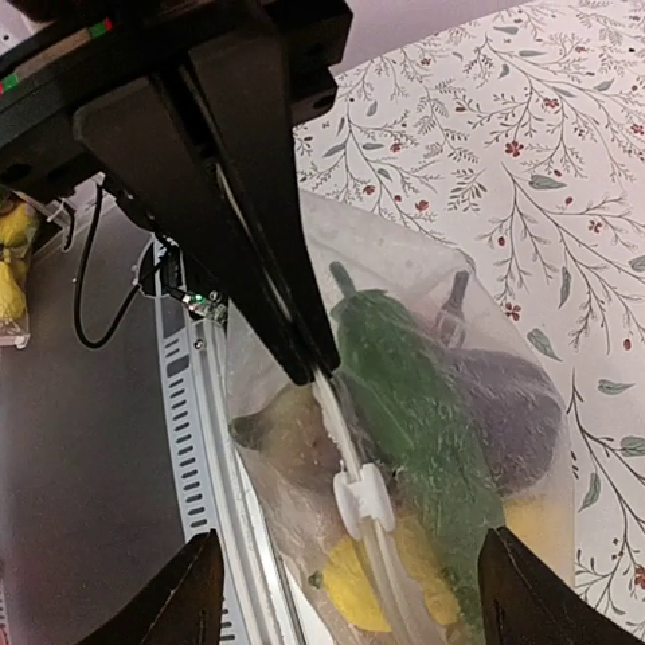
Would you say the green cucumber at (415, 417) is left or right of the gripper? right
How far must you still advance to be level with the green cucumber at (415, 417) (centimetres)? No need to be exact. 4 cm
